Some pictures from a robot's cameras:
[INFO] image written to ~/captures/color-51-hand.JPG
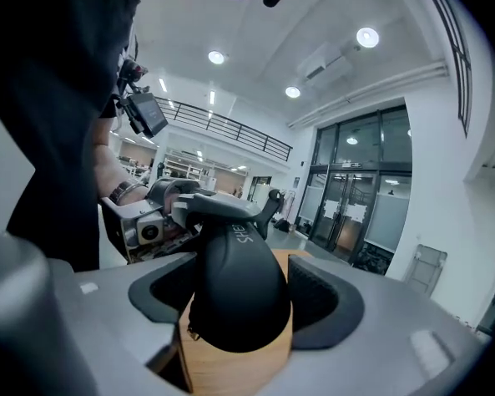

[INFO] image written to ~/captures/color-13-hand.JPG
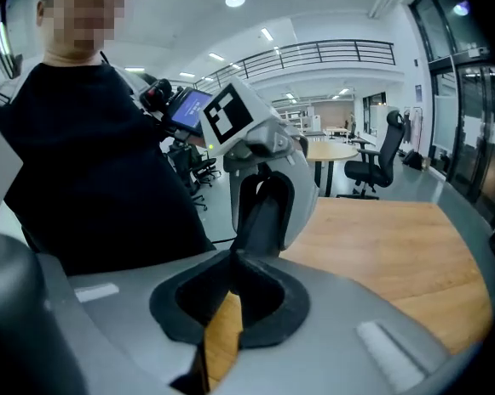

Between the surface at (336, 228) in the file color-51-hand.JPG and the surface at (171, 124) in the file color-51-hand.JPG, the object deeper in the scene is the surface at (171, 124) in the file color-51-hand.JPG.
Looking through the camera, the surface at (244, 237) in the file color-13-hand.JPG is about 0.13 m away.
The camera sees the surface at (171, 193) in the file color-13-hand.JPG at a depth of 0.20 m.
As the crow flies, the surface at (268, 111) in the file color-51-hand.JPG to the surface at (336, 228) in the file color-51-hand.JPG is 4.55 m.
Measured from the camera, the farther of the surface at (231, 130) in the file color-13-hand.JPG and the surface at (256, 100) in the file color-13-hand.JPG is the surface at (231, 130) in the file color-13-hand.JPG.
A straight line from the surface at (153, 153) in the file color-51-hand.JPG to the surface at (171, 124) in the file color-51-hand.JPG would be 1.46 m long.
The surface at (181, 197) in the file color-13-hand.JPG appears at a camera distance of 0.22 m.
